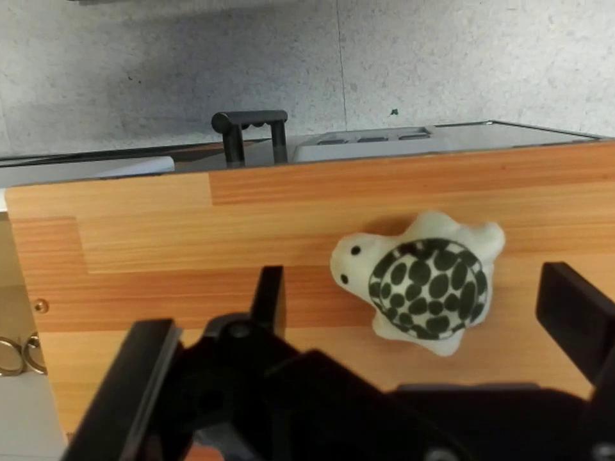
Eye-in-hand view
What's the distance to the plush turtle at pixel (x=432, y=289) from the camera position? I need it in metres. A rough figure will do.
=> It's roughly 0.18 metres from the lens.
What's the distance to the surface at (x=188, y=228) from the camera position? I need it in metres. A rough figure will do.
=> It's roughly 0.22 metres from the lens.
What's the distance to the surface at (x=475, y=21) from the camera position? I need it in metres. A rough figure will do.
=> It's roughly 0.68 metres from the lens.
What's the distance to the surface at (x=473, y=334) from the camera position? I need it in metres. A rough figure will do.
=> It's roughly 0.21 metres from the lens.
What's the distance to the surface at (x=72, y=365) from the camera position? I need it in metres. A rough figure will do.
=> It's roughly 0.26 metres from the lens.
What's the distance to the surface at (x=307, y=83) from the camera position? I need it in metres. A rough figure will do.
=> It's roughly 0.75 metres from the lens.
